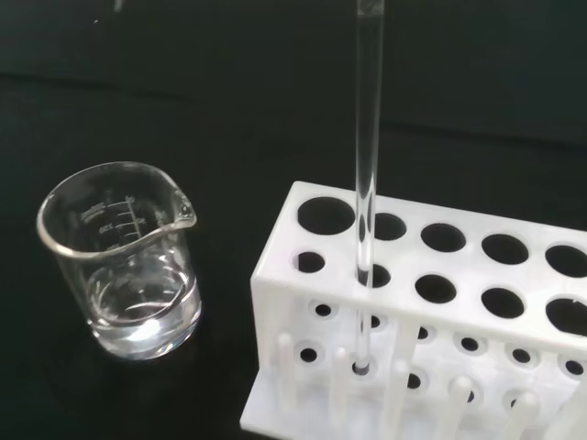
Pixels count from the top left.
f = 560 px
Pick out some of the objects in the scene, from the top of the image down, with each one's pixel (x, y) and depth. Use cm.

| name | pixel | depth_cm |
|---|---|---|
| clear glass rod | [370, 28] | 17.2 |
| glass beaker | [114, 230] | 32.7 |
| white test tube rack | [472, 325] | 23.9 |

